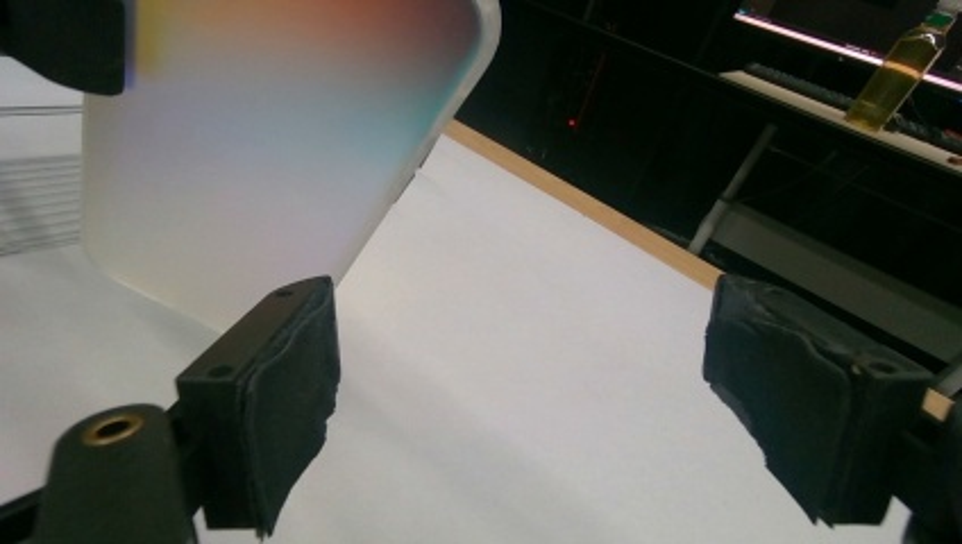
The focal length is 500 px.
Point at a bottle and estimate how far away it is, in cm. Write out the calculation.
Location: (917, 51)
Opposite edges: (890, 50), (923, 74)
Span in pixels = √((923 - 890)² + (74 - 50)²) = 41 px
True span ≈ 7.6 cm
Distance = focal length × true span / span in pixels = 500 × 7.6 / 41 = 92.7 cm
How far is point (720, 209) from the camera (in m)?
1.553
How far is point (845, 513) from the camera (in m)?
0.067
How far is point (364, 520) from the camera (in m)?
0.187
